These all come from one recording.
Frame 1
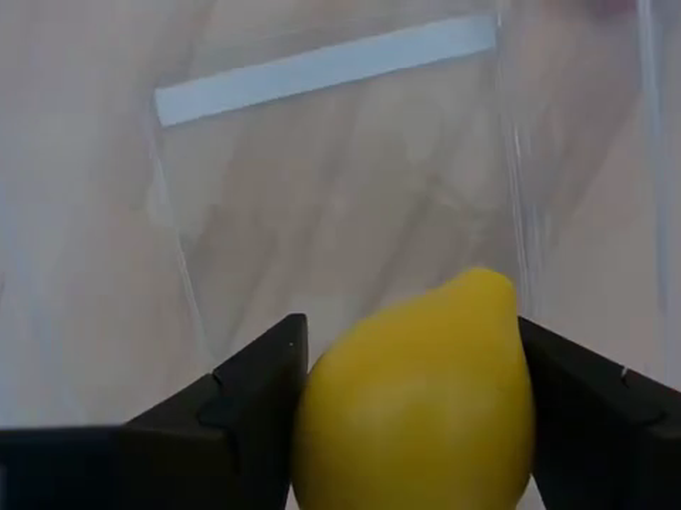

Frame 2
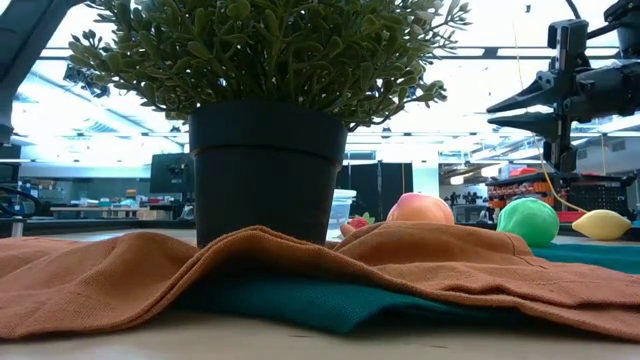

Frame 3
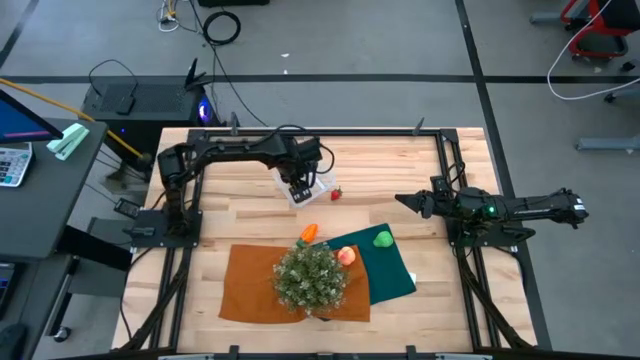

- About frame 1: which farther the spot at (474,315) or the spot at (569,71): the spot at (569,71)
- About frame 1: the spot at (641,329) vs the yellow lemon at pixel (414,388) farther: the spot at (641,329)
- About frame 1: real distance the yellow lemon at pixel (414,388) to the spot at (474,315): 0.019 metres
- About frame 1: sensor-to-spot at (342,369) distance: 0.077 metres
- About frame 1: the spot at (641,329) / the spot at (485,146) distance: 0.090 metres
